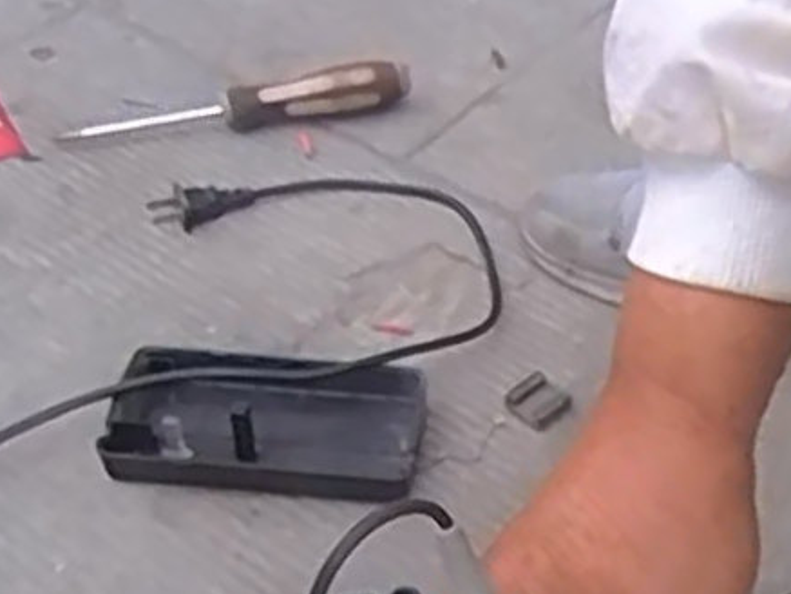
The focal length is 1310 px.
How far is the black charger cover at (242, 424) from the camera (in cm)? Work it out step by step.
Opposite edges: (107, 410), (425, 437)
Actual size parallel to the image plane ≈ 15.4 cm
Size in pixels = √((425 − 107)² + (437 − 410)²) = 319 px
Depth = focal length × actual size ÷ size in pixels = 1310 × 15.4 ÷ 319 = 63.2 cm
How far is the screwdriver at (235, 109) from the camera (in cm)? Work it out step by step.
Opposite edges: (64, 143), (408, 75)
Actual size parallel to the image plane ≈ 21.7 cm
Size in pixels = √((408 − 64)² + (143 − 75)²) = 351 px
Depth = focal length × actual size ÷ size in pixels = 1310 × 21.7 ÷ 351 = 81.0 cm
